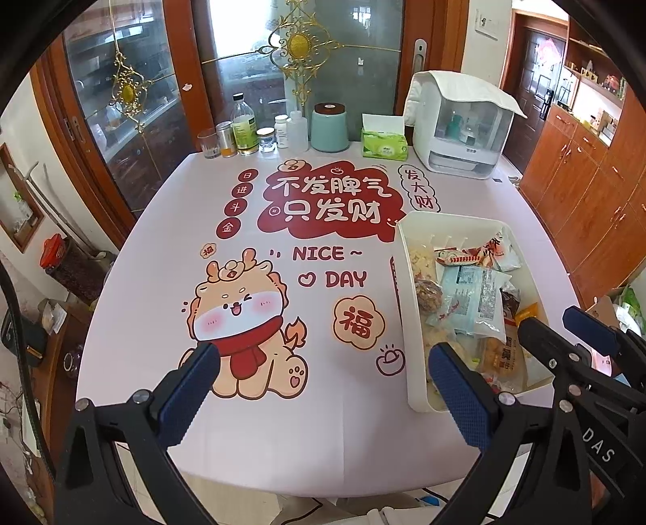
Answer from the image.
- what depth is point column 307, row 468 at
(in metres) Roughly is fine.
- That's 0.25 m.
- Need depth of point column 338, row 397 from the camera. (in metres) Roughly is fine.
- Maybe 0.31 m.
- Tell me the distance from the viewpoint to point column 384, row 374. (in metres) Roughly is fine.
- 0.33 m or so.
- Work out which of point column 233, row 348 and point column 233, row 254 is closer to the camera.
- Going with point column 233, row 348.
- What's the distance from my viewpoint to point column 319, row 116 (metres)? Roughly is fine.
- Estimated at 0.58 m.
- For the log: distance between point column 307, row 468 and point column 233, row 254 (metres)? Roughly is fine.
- 0.39 m or so.
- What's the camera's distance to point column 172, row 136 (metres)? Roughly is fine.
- 0.74 m or so.
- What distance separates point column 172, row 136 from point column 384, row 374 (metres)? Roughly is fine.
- About 1.05 m, straight-line.
